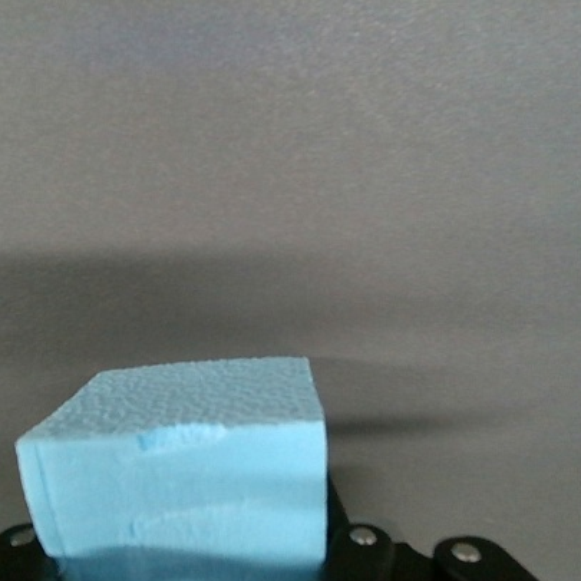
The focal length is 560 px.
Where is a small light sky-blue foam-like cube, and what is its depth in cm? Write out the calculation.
Pixel: (175, 481)
Edges: (30, 511), (326, 495)
Size in the image = sqrt((326 - 30)^2 + (511 - 495)^2) = 296 px
True size ≈ 5.4 cm
Distance = focal length * true size / size in the image = 560 * 5.4 / 296 = 10.2 cm
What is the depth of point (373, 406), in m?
0.158
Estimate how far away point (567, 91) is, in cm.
13.8
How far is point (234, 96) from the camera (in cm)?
14.0
